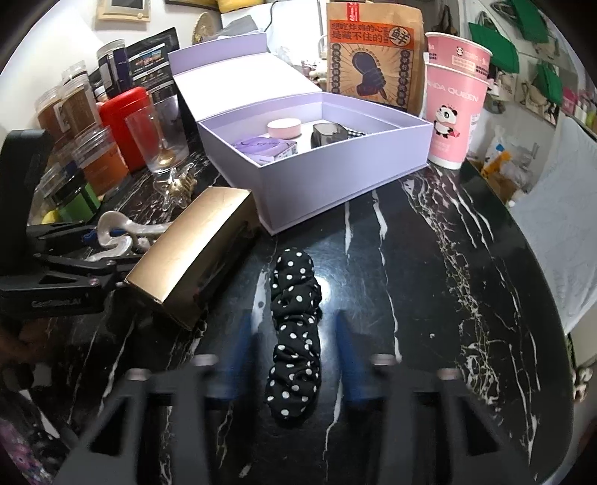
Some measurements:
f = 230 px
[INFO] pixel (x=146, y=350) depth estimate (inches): 4.8
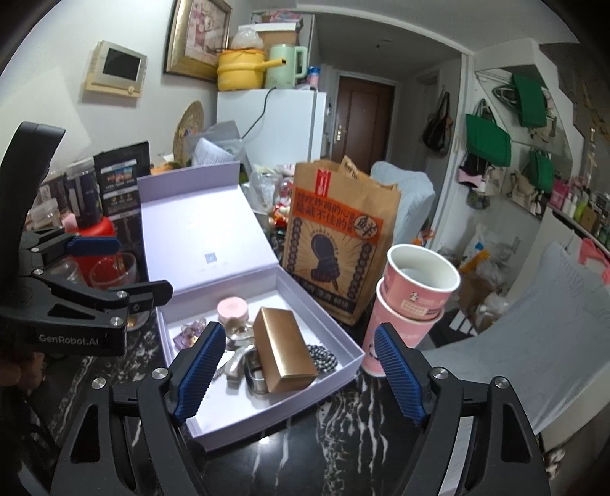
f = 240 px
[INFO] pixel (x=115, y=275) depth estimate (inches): 12.5
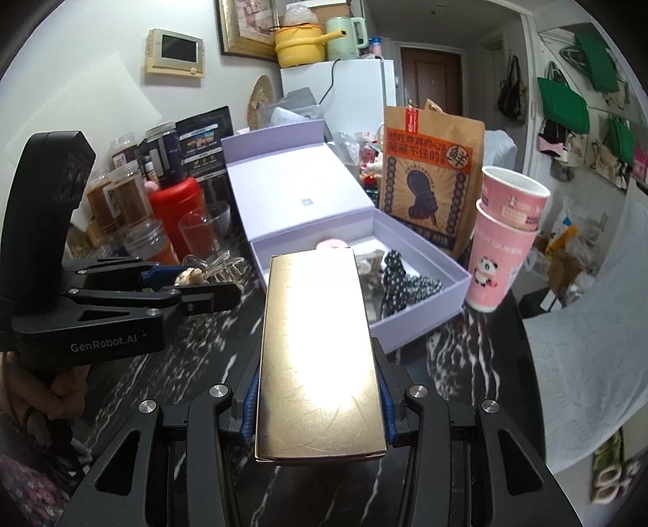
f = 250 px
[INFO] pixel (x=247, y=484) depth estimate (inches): 6.3
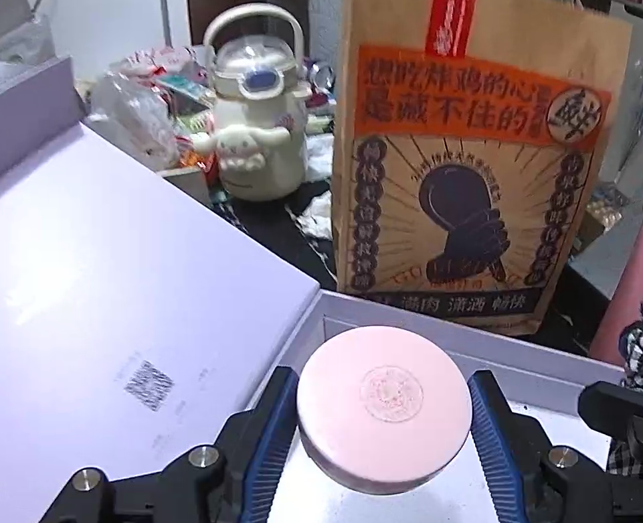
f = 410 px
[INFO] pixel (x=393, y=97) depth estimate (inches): 7.0
